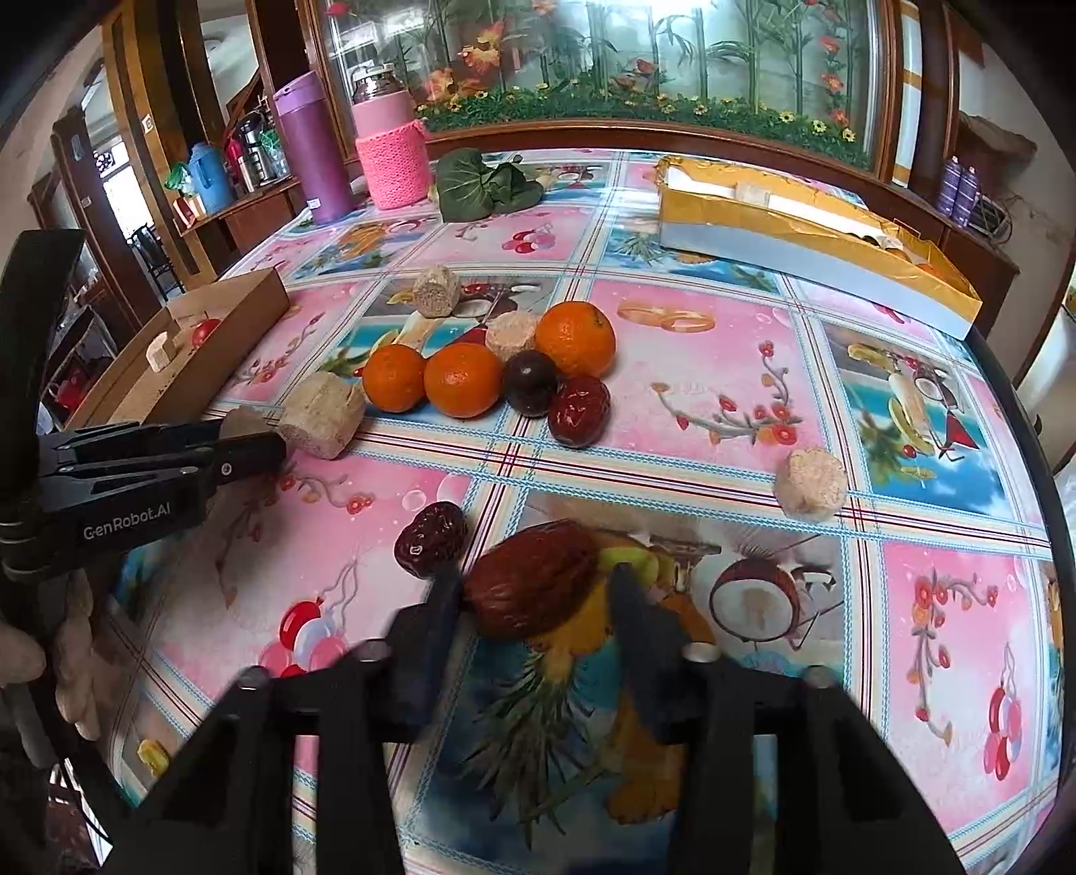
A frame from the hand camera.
<question>Estimate the distance from the camera to the purple flask at (315, 159). Give it in cm. No need to be exact. Digits only.</question>
<answer>36</answer>
<question>To pick up the dark date at (435, 536), how wide is it across (cm)? No need to be exact. Digits only.</question>
<answer>2</answer>
<question>Calculate the distance from the purple flask at (315, 159) to the pink knitted jar at (394, 159). Give it in cm. No need to be exact. Digits only.</question>
<answer>12</answer>
<question>The dark date at (435, 536), length end to end (cm)? No need to be exact. Digits only.</question>
<answer>3</answer>
